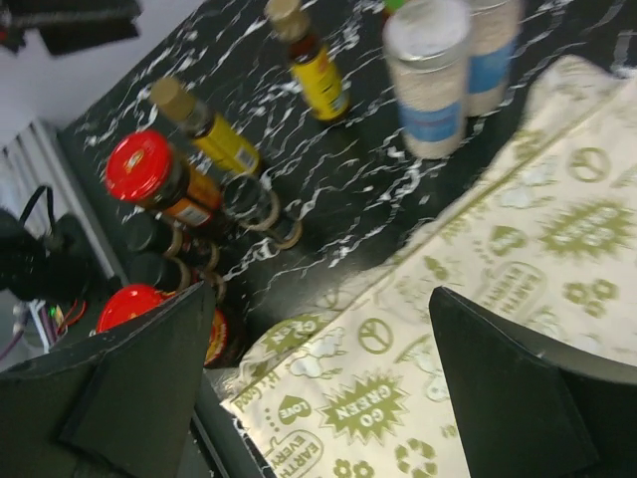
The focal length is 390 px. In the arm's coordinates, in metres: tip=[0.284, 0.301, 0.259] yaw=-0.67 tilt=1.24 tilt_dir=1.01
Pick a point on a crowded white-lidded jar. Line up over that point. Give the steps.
Crowded white-lidded jar: at (425, 35)
Where the gripper would land: (392, 344)
Offset right in the picture ~ 0.054 m
Offset up in the picture ~ 0.192 m
Picture right, in the arm's axes = (cos(yaw), sin(yaw)) = (cos(-0.67), sin(-0.67)) = (0.784, -0.621)
Picture up, in the arm's axes = (-sin(yaw), cos(yaw)) = (0.621, 0.784)
Move = offset right * picture right + offset up * picture up = 0.054 * (0.784, -0.621) + 0.192 * (0.621, 0.784) = (0.162, 0.117) m
Target = tip + move = (0.284, 0.301) + (0.162, 0.117) = (0.446, 0.418) m
Distance to move = sqrt(0.162**2 + 0.117**2) = 0.200 m
Lined up already (within 0.02 m)? 0.200 >= 0.02, so no
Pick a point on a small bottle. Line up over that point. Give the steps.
Small bottle: at (317, 74)
Where the gripper would land: (392, 344)
Offset right in the picture ~ -0.045 m
Offset up in the picture ~ 0.244 m
Picture right, in the arm's axes = (cos(yaw), sin(yaw)) = (cos(-0.67), sin(-0.67)) = (0.784, -0.621)
Picture up, in the arm's axes = (-sin(yaw), cos(yaw)) = (0.621, 0.784)
Move = offset right * picture right + offset up * picture up = -0.045 * (0.784, -0.621) + 0.244 * (0.621, 0.784) = (0.116, 0.219) m
Target = tip + move = (0.284, 0.301) + (0.116, 0.219) = (0.400, 0.520) m
Distance to move = sqrt(0.116**2 + 0.219**2) = 0.248 m
Lined up already (within 0.02 m)? 0.248 >= 0.02, so no
